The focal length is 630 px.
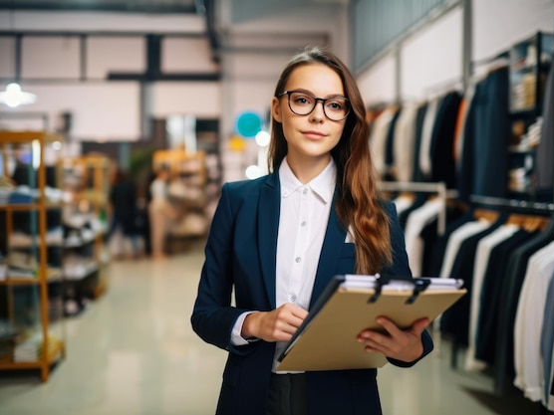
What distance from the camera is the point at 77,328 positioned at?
5.99m

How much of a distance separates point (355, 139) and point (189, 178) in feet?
38.9

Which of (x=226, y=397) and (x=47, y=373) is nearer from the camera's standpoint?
(x=226, y=397)

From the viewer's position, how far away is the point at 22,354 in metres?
4.50

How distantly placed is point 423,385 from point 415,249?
3.84 feet

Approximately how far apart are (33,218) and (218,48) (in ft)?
30.5

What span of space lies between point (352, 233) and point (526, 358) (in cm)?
214

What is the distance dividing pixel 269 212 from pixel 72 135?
40.6 ft

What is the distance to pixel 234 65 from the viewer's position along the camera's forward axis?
44.8 feet

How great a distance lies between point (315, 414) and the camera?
1.28m

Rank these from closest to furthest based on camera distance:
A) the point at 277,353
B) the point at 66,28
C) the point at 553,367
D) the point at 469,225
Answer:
the point at 277,353 → the point at 553,367 → the point at 469,225 → the point at 66,28

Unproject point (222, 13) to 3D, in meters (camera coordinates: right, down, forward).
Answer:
(-1.04, -3.73, 12.14)

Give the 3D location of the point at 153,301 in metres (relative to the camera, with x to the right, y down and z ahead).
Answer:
(-1.41, 1.08, 7.28)

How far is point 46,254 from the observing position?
4.64 m

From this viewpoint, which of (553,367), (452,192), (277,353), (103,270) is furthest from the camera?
(103,270)

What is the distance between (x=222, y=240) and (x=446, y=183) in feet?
13.7

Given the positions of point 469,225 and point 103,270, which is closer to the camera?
point 469,225

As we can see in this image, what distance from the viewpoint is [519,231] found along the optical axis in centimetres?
364

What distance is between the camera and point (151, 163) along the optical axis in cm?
1311

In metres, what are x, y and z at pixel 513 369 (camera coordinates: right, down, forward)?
(1.25, 0.86, 3.35)

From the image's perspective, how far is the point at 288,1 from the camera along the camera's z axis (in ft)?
39.3

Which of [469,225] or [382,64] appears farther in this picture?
[382,64]

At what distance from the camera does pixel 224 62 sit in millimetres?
13623
